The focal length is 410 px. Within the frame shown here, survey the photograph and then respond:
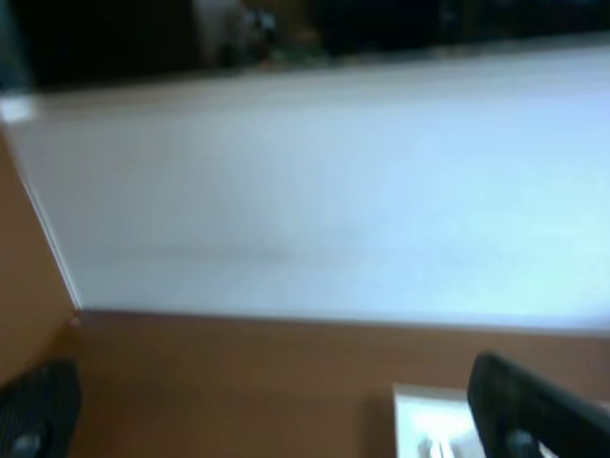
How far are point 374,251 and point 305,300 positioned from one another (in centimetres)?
14.8

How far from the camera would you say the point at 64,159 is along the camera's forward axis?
635 millimetres

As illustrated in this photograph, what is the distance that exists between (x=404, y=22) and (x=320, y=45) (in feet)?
0.36

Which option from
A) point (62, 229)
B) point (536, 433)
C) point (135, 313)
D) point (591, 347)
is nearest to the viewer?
point (536, 433)

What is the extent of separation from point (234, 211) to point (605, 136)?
0.49m

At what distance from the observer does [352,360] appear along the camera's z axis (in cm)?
62.3

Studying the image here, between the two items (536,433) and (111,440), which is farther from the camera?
(111,440)

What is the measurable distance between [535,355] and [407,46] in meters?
0.47

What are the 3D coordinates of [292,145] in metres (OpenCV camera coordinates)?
(-0.018, -0.116, 0.575)

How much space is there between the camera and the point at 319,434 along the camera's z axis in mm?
520

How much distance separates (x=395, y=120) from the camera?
1.778ft

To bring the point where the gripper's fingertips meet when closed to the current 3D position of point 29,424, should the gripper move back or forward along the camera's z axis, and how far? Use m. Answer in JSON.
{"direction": "back", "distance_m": 0.022}

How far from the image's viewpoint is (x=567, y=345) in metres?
0.62

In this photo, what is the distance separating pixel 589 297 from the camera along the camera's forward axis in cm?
62.4

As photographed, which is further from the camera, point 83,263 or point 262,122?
point 83,263

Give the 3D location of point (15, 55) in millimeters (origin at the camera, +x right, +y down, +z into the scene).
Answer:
(-448, -269, 605)

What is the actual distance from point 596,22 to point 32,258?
34.49 inches

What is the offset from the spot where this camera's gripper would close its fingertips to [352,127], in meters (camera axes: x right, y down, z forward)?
(0.070, -0.168, 0.458)

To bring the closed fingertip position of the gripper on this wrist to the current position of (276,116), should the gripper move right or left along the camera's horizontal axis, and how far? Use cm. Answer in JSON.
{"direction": "left", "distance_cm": 3.2}

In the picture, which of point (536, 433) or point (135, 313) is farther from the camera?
point (135, 313)

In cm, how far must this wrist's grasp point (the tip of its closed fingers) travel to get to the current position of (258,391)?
53.0

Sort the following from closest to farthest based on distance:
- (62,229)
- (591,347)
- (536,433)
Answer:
(536,433) < (591,347) < (62,229)

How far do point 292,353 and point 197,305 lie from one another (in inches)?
8.04

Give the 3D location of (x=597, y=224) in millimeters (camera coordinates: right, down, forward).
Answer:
(390, -6, 574)

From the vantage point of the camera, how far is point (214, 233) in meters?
0.66

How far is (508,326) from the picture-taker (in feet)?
2.17

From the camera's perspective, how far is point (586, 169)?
0.54 m
